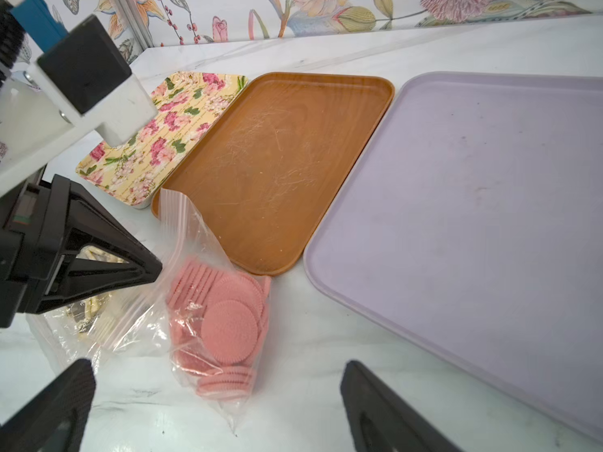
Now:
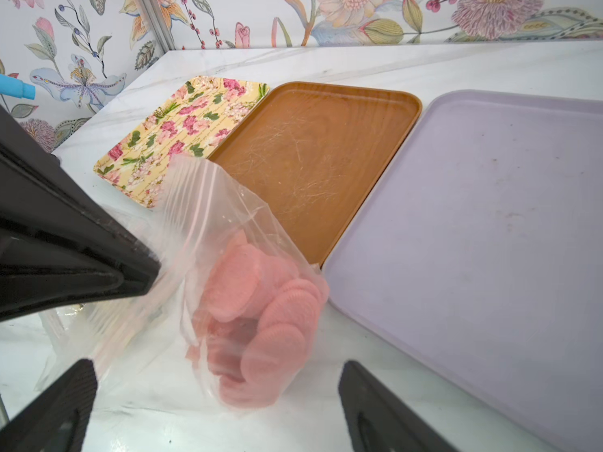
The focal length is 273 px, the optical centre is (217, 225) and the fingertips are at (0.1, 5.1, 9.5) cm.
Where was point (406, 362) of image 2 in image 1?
[386, 336]
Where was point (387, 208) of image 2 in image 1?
[365, 190]
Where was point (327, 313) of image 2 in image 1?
[311, 295]
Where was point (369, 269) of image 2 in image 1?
[349, 249]
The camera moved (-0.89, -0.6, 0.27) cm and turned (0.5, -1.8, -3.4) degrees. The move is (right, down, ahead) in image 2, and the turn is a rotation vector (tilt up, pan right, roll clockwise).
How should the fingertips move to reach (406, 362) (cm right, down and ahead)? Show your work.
Same point in image 1: (386, 336)
Lens distortion: small
Without the rotation = (386, 336) rotated by (-0.5, 1.8, 3.4) degrees = (392, 351)
Disparity in x = 392 - 406 = -14 px
Pixels from centre = 392 - 217 = 175 px
Depth = (focal length · move right - pixels from centre · move ahead) / disparity = (273 · (-0.89) - 175 · 0.27) / (-14) = (-242.97 - 47.25) / (-14) = -290.22 / (-14) = 20.7 cm
Right of the camera ≈ 14.4 cm
Down from the camera ≈ 9.8 cm
From the fingertips = (right, down, depth) - fingertips = (14.4, 9.8, 20.7) - (0.1, 5.1, 9.5) = (14.3, 4.7, 11.2) cm
Between the fingers? no
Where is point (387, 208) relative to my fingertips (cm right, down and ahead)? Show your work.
Same point in image 1: (365, 190)
Lens distortion: small
Without the rotation = (365, 190) rotated by (-0.5, 1.8, 3.4) degrees = (378, 201)
Disparity in x = 378 - 387 = -9 px, too small to triangulate
Estimated depth ≈ 28.2 cm
Right of the camera ≈ 17.7 cm
Down from the camera ≈ -1.6 cm
From the fingertips = (right, down, depth) - fingertips = (17.7, -1.6, 28.2) - (0.1, 5.1, 9.5) = (17.6, -6.7, 18.7) cm
Between the fingers? no
